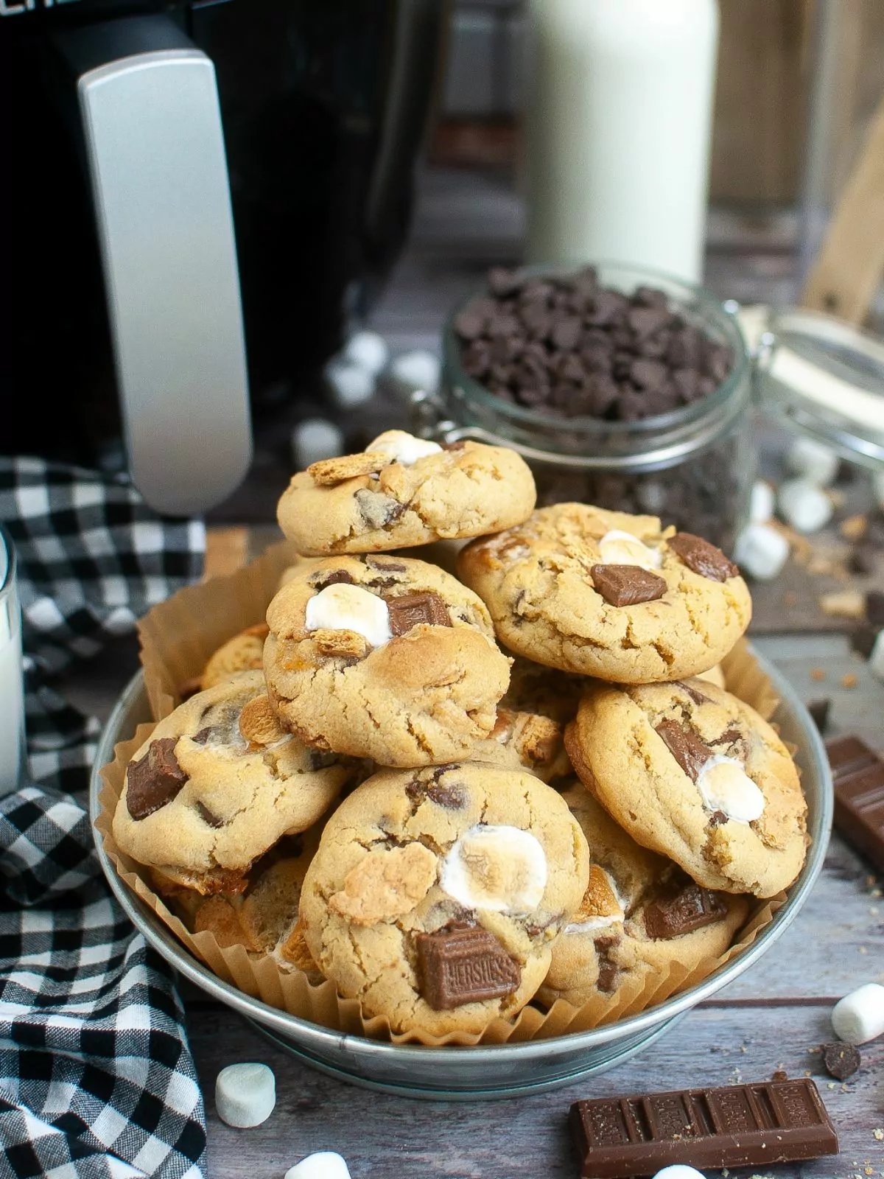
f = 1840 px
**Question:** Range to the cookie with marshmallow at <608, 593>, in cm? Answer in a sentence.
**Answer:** In this image, the depth of the cookie with marshmallow at <608, 593> is roughly 44 centimeters.

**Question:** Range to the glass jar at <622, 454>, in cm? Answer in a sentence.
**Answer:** In this image, the depth of the glass jar at <622, 454> is roughly 55 centimeters.

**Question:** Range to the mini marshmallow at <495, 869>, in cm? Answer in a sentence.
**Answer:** In this image, the depth of the mini marshmallow at <495, 869> is roughly 41 centimeters.

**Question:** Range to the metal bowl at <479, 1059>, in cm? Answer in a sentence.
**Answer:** In this image, the depth of the metal bowl at <479, 1059> is roughly 40 centimeters.

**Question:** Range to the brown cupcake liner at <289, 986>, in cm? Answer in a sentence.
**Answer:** In this image, the depth of the brown cupcake liner at <289, 986> is roughly 42 centimeters.

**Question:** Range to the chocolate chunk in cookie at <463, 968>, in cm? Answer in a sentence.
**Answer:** In this image, the depth of the chocolate chunk in cookie at <463, 968> is roughly 40 centimeters.

